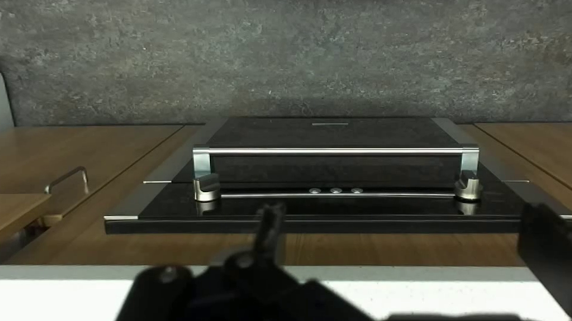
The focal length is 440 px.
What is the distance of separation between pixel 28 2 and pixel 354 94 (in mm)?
911

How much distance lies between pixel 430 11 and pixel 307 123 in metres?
0.523

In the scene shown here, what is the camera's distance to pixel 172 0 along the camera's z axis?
118.3 centimetres

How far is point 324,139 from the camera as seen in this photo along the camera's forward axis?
73.1 cm

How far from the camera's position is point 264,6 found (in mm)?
1160

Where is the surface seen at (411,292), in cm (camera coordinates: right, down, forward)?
(11.9, 12.5, 40.4)

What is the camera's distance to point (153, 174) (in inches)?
28.60

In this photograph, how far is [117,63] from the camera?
4.127 feet

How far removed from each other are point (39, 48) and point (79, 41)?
0.119 meters

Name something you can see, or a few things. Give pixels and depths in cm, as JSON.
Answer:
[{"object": "floor", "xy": [315, 54], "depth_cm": 118.3}, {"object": "oven", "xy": [336, 168], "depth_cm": 68.3}]

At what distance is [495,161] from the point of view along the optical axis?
733 millimetres

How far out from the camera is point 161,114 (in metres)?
1.288

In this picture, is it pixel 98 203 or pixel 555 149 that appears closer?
pixel 98 203

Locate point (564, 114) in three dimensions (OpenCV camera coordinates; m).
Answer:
(0.774, -0.129, 1.161)

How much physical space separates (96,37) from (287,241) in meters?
0.985

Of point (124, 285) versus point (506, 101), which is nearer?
point (124, 285)

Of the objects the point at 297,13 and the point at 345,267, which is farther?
the point at 297,13

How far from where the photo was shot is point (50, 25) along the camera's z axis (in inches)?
48.92
